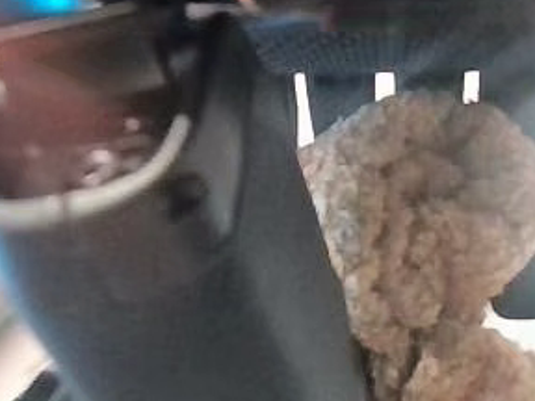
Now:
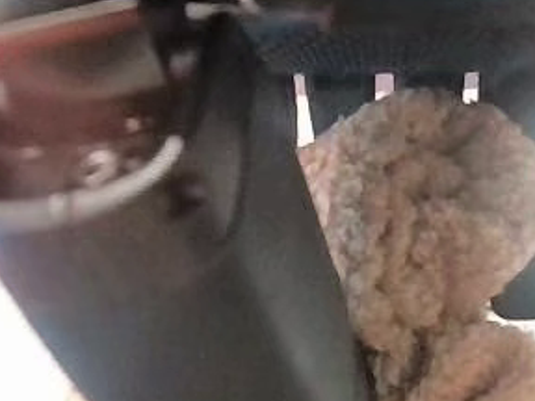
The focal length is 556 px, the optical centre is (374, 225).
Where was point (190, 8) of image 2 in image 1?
on the gripper
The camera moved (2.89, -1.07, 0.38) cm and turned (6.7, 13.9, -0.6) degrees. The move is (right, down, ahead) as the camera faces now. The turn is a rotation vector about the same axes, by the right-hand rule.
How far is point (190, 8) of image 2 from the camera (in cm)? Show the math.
In image 1: it moves with the camera, so can't triangulate
Estimated depth ~ 5.7 cm
